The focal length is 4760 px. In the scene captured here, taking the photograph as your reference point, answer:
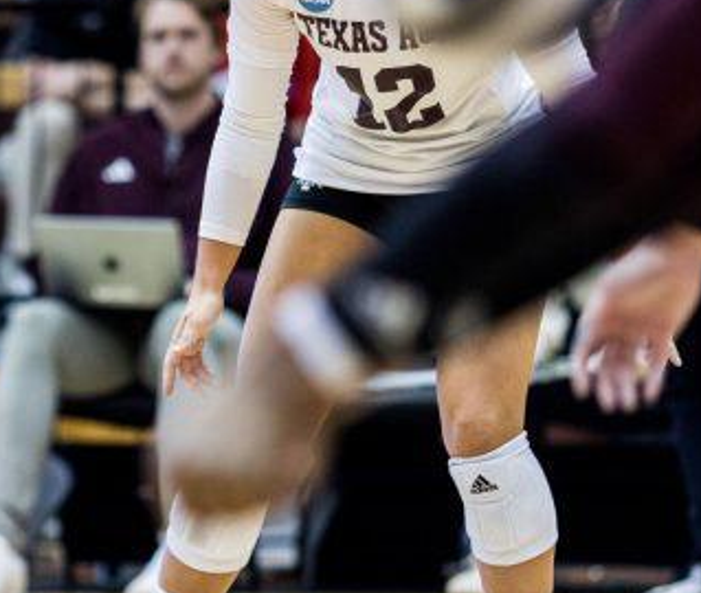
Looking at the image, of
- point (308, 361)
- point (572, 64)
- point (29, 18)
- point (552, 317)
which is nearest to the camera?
point (308, 361)

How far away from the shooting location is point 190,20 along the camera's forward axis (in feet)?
45.8

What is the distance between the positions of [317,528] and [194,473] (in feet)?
34.6

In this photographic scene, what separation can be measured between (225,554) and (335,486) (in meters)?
6.05

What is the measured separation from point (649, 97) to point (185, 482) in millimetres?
504

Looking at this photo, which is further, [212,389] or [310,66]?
[310,66]

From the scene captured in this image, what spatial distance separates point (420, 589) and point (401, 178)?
20.5ft

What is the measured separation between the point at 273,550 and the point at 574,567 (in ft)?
3.83

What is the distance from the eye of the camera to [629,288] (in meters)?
4.62

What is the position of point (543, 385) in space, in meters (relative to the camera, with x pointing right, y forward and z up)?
(0.56, 13.81, -0.26)

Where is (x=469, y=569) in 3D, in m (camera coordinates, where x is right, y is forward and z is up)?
(0.35, 13.97, -0.80)

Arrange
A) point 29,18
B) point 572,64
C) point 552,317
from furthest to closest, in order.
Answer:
point 29,18 > point 552,317 > point 572,64

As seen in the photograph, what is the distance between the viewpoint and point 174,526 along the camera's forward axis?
8215mm

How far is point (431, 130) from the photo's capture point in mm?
8178

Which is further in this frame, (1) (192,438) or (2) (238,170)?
(2) (238,170)

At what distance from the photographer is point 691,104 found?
388cm

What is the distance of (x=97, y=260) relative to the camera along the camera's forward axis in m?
13.9

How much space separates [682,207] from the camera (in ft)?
13.5

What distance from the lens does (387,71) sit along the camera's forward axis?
8.09 metres

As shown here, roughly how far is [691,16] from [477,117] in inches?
173

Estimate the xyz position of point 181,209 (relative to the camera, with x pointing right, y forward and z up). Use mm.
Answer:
(-498, 14006, 256)

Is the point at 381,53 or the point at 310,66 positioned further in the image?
the point at 310,66

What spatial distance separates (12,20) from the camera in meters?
16.8
